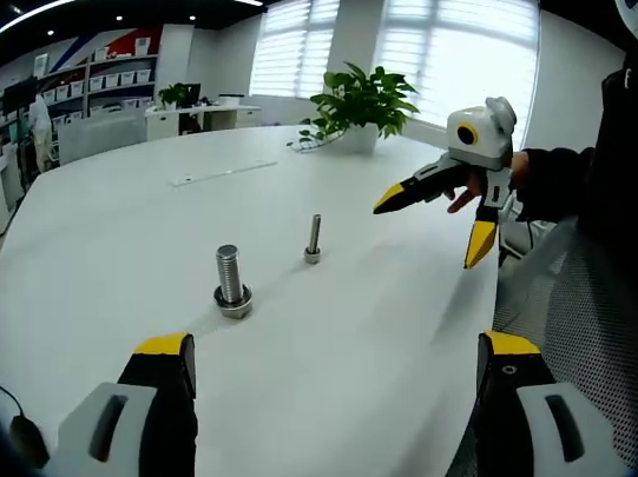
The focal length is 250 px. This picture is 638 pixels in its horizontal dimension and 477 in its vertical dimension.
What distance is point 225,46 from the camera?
12.660ft

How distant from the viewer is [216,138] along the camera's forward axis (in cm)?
90.9

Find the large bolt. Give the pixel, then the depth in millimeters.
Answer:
[231,279], 198 millimeters

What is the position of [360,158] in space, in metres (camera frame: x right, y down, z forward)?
(0.148, -0.290, 0.863)

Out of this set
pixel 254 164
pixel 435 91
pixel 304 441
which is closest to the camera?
pixel 304 441

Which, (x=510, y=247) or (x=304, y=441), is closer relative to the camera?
(x=304, y=441)

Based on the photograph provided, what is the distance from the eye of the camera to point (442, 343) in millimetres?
214

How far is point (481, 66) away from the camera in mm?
1663

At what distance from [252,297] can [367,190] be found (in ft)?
1.364

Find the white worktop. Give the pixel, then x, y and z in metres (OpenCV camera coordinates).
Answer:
[113,212], at (-0.366, -0.042, 0.332)

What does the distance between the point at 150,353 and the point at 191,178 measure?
50.6 centimetres

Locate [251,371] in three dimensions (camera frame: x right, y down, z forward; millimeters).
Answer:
(-54, 105, 172)

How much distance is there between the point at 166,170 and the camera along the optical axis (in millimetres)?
539

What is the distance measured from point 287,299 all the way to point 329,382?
0.322 ft

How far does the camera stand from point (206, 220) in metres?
0.356

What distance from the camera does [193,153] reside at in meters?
0.681

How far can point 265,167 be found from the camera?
0.626 m

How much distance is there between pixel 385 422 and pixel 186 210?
0.401m

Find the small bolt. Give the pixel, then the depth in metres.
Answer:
(313, 239), 0.292 metres

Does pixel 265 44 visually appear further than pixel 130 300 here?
Yes
